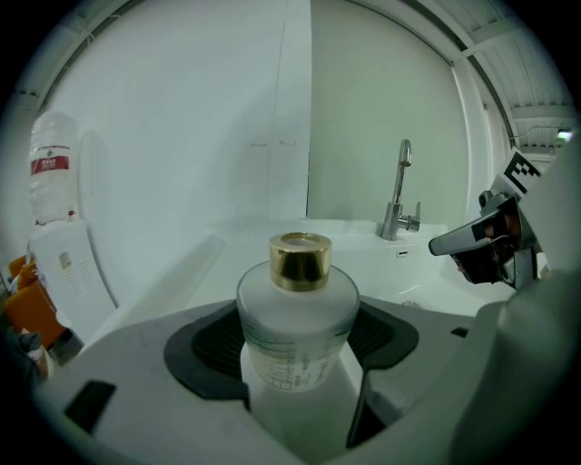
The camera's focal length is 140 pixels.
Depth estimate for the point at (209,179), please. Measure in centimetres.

31.5

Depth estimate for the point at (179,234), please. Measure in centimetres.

34.3

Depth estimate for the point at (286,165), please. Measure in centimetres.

32.9

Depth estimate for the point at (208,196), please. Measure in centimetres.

32.7

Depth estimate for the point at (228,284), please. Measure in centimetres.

18.6

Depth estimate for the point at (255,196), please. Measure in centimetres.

34.1

